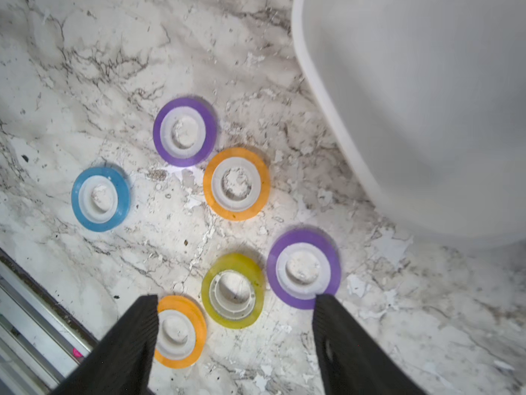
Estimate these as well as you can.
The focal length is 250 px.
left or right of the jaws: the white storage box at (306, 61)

Right.

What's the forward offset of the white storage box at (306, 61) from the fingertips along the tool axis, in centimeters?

Roughly 7.6 cm.

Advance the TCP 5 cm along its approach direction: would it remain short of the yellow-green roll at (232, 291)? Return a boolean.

True

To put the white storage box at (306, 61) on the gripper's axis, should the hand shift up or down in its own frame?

Up.

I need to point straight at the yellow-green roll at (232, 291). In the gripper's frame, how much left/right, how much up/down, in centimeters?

0.2 cm right, 9.0 cm down.

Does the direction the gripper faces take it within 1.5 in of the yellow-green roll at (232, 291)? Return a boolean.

False

